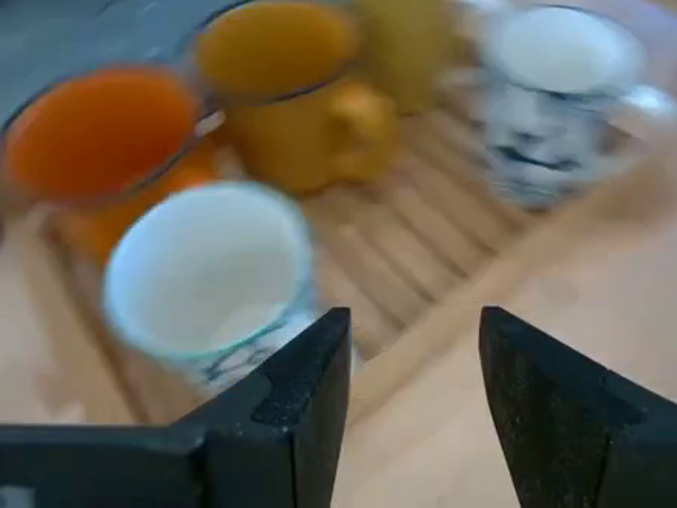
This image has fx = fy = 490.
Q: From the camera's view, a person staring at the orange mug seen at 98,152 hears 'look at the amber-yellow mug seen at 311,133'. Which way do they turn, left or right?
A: right
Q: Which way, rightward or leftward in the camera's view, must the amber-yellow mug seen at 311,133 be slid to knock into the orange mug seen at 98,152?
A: leftward
